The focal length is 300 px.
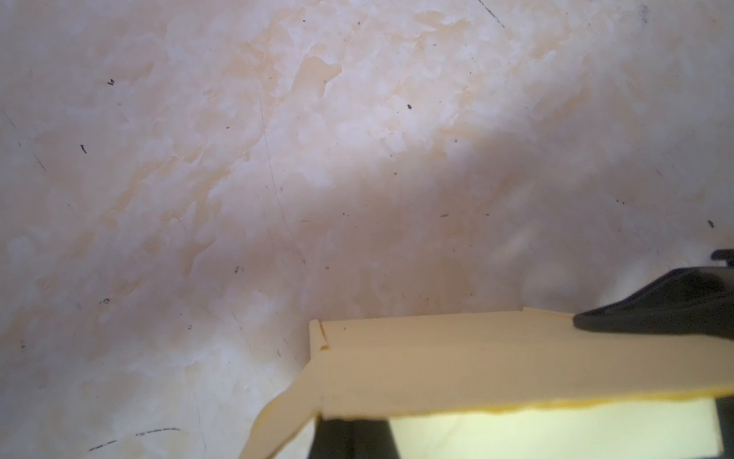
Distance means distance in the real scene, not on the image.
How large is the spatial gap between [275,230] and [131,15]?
0.186m

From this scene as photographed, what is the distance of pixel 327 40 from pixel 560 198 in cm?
21.9

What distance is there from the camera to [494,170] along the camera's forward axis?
0.794 feet

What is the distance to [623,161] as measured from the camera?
0.266 metres

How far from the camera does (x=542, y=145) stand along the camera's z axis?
0.254m

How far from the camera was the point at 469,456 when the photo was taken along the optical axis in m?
0.104

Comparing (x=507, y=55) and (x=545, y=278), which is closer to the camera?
(x=545, y=278)

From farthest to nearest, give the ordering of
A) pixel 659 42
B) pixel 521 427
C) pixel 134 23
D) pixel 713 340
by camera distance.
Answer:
pixel 659 42 > pixel 134 23 > pixel 713 340 > pixel 521 427

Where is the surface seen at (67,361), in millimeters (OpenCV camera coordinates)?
(-174, 71, 172)

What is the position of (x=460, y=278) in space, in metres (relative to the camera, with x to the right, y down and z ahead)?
(0.066, 0.032, 0.223)

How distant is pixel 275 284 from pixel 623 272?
0.858 ft

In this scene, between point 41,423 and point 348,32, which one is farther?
point 348,32

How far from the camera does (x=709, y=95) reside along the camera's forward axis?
0.297 meters

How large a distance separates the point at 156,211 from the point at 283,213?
8.1 cm

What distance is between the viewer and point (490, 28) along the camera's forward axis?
264 mm

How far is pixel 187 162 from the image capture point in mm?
201

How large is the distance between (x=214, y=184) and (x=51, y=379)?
0.136m

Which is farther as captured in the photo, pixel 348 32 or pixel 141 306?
pixel 348 32

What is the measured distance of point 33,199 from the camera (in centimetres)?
18.0

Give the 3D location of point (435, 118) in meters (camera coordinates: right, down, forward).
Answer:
(0.054, -0.083, 0.240)

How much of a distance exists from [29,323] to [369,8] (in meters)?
0.309

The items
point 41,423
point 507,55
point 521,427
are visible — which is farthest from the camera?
point 507,55

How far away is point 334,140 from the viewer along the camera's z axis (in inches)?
8.75
